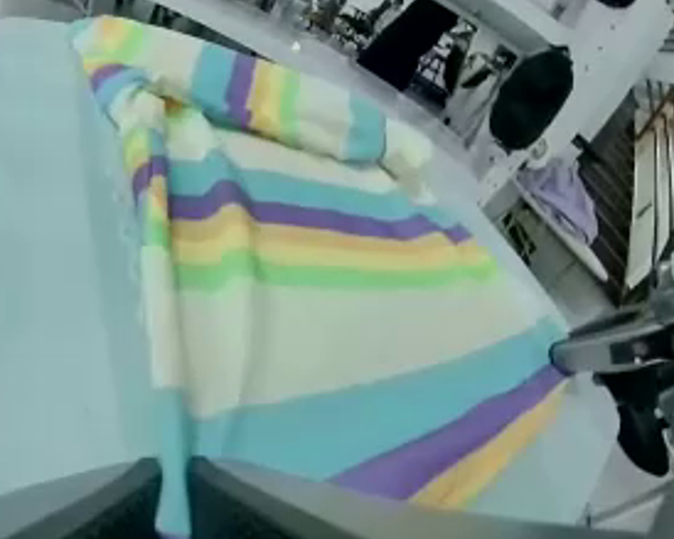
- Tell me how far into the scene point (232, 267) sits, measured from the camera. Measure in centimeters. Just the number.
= 18.3
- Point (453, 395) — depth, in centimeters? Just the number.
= 23.3
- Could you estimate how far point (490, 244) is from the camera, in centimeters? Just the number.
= 50.4
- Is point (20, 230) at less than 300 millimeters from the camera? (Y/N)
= Y
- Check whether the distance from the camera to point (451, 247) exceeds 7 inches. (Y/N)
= Y
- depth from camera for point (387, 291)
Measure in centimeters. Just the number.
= 26.5
